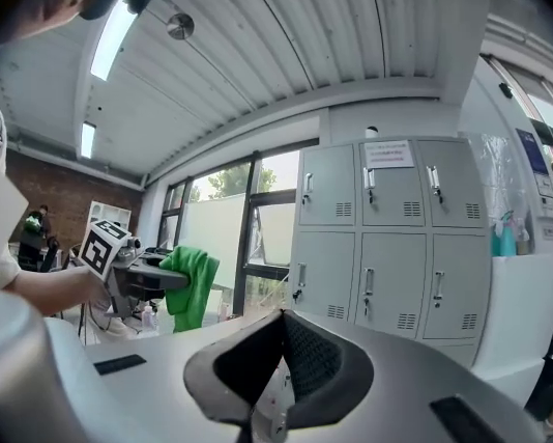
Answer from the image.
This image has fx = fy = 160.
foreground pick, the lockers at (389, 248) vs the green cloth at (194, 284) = the green cloth
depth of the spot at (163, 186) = 2.98 metres
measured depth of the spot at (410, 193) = 0.54 metres
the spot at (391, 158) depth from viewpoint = 0.61 metres
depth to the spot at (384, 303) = 0.50 metres
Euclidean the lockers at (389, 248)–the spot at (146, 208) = 4.17 metres
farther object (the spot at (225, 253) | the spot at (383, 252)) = the spot at (225, 253)
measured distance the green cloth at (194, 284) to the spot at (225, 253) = 1.86 metres
